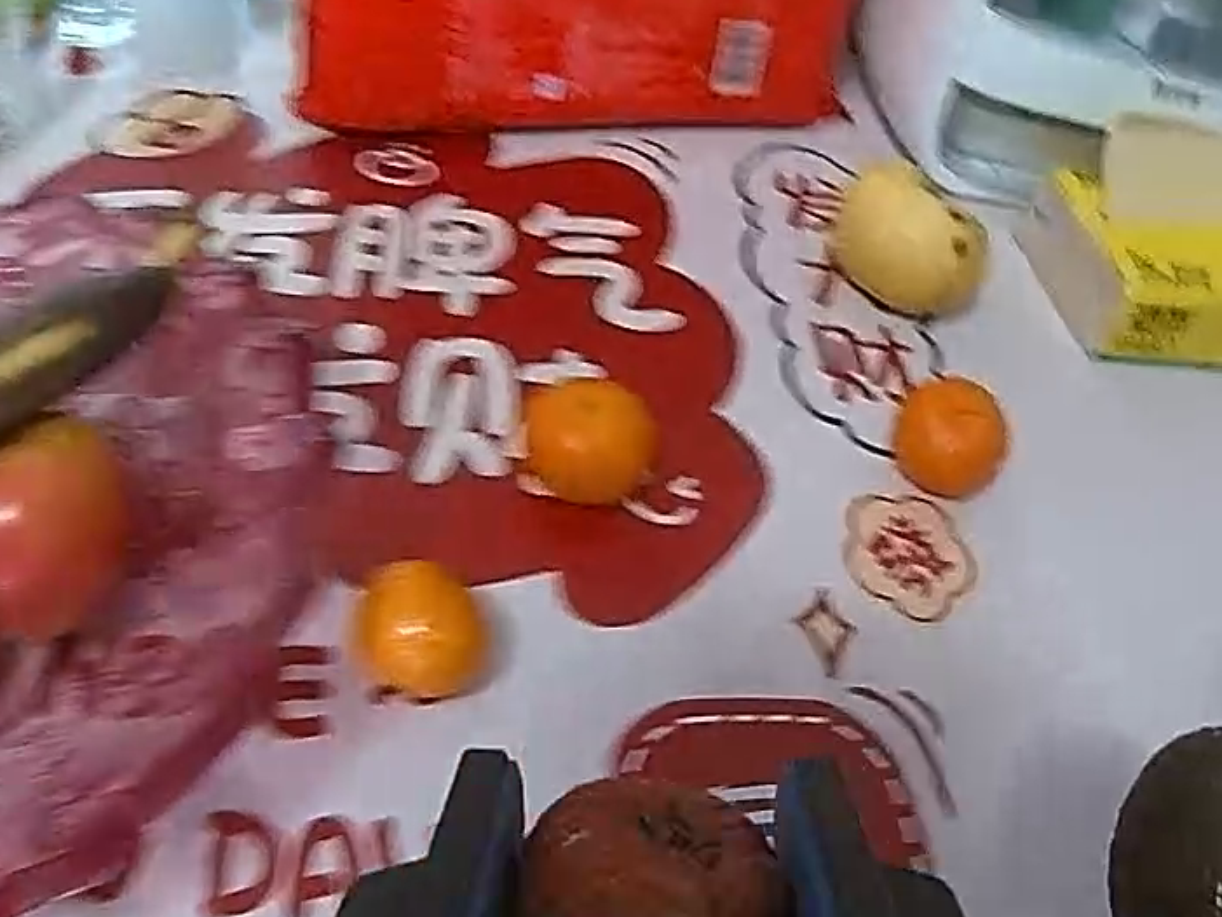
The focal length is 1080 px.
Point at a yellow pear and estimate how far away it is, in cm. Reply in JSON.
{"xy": [910, 237], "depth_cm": 43.2}
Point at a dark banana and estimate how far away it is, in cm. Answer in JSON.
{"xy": [21, 382], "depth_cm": 26.0}
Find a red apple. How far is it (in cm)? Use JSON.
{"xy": [25, 522], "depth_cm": 25.9}
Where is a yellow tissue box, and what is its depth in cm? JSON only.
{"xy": [1181, 269], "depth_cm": 45.3}
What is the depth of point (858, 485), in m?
0.40
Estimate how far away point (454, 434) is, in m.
0.38
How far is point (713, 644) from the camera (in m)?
0.34
